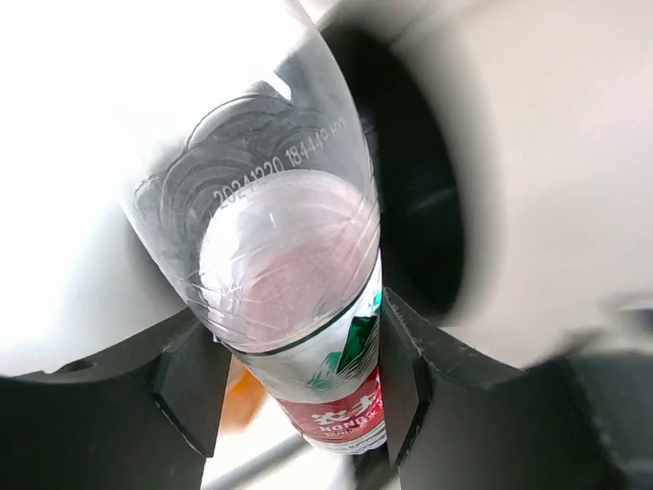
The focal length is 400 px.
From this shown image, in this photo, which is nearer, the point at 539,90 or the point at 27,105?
the point at 27,105

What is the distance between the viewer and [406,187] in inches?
15.59

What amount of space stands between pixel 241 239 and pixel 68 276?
32.2cm

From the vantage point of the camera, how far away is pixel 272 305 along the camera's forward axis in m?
0.09

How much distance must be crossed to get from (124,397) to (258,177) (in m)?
0.05

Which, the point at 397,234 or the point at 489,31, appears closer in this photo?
the point at 397,234

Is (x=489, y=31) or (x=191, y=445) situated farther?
(x=489, y=31)

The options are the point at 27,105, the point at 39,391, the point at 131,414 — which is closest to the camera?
the point at 39,391

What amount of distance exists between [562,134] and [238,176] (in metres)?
0.83

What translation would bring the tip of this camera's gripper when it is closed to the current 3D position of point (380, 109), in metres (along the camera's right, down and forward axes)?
(0.064, -0.150, 0.234)

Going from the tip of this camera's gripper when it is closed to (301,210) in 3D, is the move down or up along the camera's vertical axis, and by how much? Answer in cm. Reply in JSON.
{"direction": "up", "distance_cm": 2.6}

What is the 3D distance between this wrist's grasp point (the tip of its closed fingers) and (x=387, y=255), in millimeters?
267

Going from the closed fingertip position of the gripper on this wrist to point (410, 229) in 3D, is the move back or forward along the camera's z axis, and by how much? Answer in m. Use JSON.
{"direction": "forward", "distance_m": 0.246}

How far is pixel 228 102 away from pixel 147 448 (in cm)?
7.3

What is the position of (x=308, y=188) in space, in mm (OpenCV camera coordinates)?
(-2, -14, 94)

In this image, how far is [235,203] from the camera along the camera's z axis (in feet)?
0.30

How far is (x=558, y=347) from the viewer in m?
0.76

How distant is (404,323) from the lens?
0.10 metres

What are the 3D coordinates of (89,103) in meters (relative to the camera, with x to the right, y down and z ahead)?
(-0.217, -0.137, 0.374)

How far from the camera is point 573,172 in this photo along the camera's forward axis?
733 mm

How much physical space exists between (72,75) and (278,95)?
0.37 meters

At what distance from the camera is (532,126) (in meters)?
0.78

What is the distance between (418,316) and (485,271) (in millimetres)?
809

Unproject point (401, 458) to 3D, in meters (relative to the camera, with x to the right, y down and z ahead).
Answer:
(0.021, 0.053, 0.100)

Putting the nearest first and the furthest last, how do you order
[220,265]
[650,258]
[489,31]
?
[220,265], [650,258], [489,31]

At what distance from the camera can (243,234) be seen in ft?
0.30

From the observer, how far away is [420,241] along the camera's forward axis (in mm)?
389
